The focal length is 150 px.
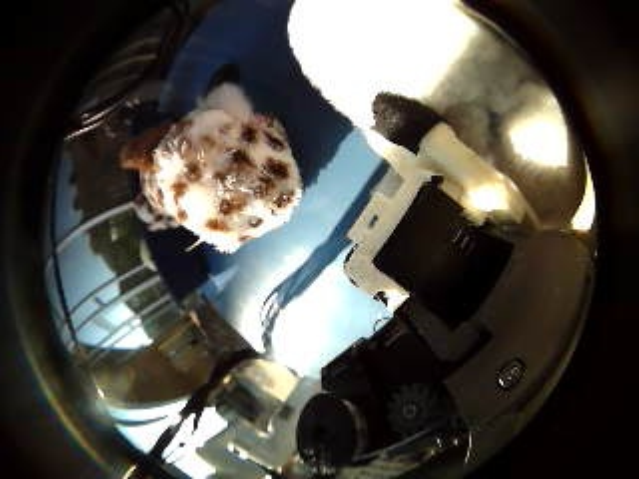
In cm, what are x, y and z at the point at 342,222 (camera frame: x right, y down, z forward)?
(1.7, -0.9, 10.5)

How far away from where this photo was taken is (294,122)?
0.093m

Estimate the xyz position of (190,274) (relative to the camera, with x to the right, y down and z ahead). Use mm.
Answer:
(-248, 75, 236)

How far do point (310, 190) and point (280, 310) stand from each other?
166 millimetres

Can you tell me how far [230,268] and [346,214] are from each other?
20.5cm

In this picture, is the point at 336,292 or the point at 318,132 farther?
the point at 336,292

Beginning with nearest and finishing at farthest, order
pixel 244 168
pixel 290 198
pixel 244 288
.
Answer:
pixel 244 168, pixel 290 198, pixel 244 288

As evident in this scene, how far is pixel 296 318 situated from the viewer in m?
0.182

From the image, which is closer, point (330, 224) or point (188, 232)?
point (330, 224)

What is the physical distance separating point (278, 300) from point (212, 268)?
17.7 centimetres

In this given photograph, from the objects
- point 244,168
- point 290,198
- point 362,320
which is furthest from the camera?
point 362,320

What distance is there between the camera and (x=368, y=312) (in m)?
0.124

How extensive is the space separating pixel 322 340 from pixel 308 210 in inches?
6.71

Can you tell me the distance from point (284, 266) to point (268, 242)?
0.095ft

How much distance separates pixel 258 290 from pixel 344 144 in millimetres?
201

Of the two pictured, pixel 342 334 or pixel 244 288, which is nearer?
pixel 342 334

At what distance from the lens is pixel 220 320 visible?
302.5 centimetres

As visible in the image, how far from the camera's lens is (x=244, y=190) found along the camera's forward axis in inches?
2.17

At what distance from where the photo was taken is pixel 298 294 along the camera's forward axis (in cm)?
15.9

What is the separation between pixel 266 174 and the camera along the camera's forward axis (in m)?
0.061

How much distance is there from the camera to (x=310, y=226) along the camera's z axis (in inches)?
4.65

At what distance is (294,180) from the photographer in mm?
80

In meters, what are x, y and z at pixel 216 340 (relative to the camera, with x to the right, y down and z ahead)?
(-3.550, 3.662, 3.996)
